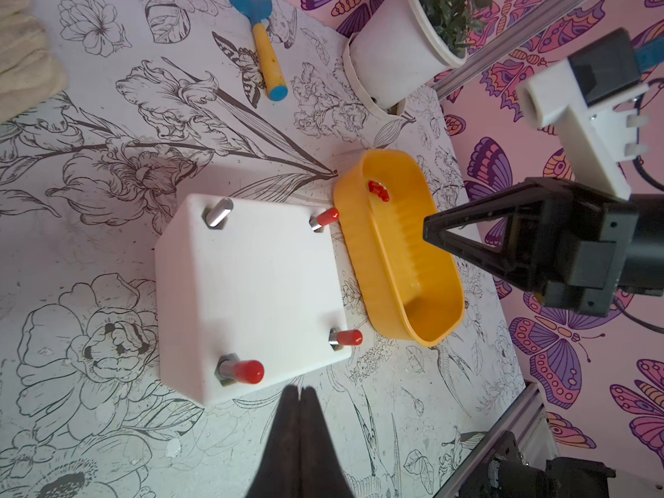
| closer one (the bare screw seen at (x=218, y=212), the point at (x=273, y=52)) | The bare screw seen at (x=218, y=212) |
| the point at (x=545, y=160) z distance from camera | 686 mm |
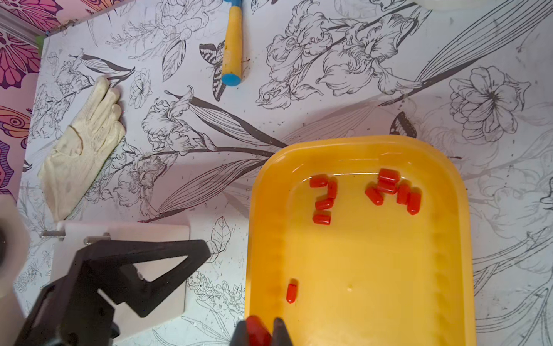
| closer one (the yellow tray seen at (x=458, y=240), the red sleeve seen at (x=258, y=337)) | The red sleeve |
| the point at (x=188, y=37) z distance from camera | 405 mm |
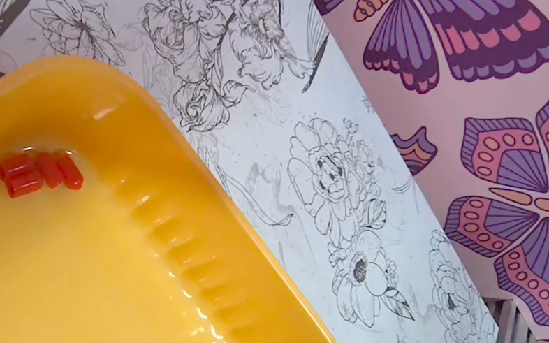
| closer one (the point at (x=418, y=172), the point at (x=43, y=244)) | The point at (x=43, y=244) |
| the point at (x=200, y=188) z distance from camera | 240 mm |
